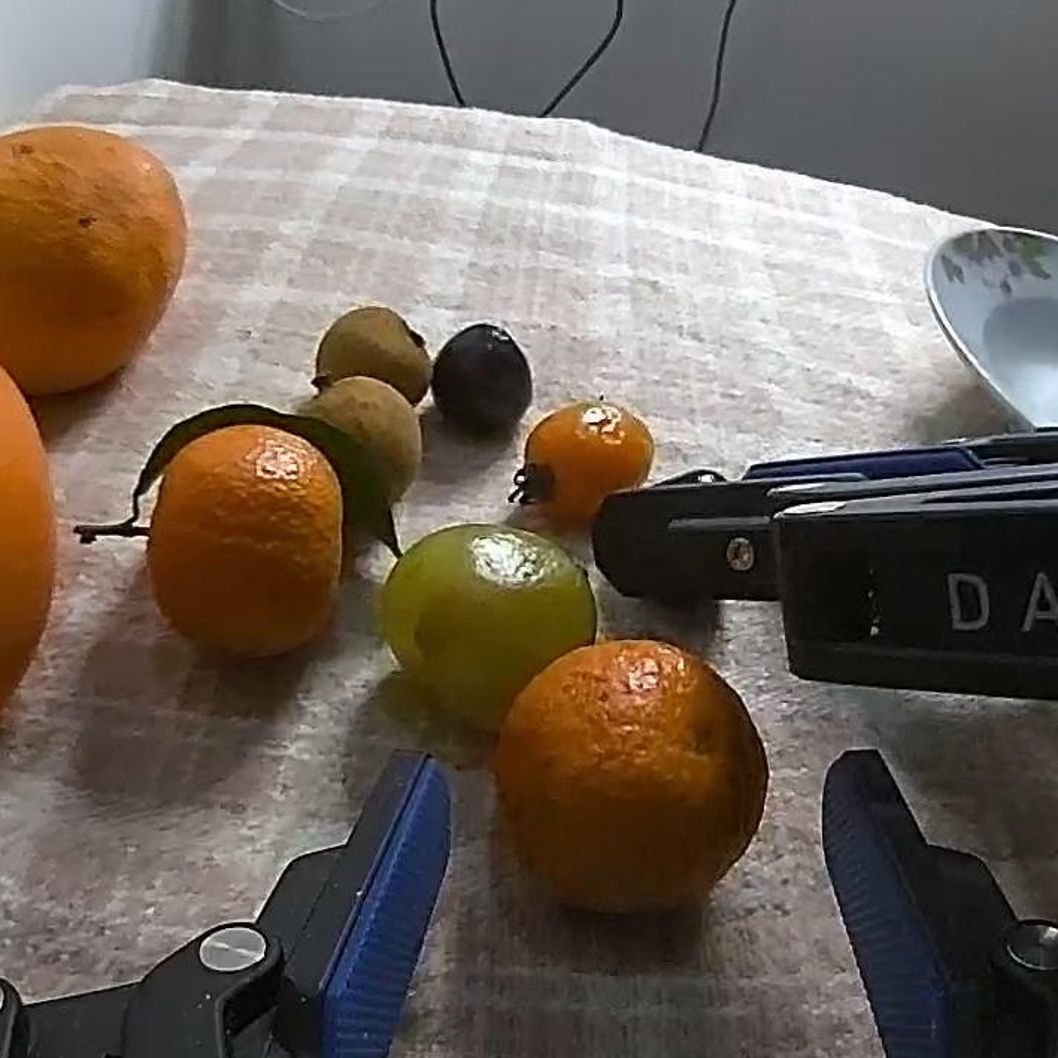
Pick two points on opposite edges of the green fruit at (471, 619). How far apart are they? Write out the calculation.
Actual size ~ 3.1 cm
Edge pixels: (411, 673), (557, 544)
Size in the image = sqrt((557 - 411)**2 + (673 - 544)**2) = 195 px
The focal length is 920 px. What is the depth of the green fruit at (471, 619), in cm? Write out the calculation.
Distance from the camera = focal length * actual size / size in the image = 920 * 3.1 / 195 = 14.6 cm
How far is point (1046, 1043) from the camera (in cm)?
6.3
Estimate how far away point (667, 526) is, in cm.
16.6
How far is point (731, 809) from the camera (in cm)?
11.5
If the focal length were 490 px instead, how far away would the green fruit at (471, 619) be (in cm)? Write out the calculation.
Distance from the camera = focal length * actual size / size in the image = 490 * 3.1 / 195 = 7.8 cm
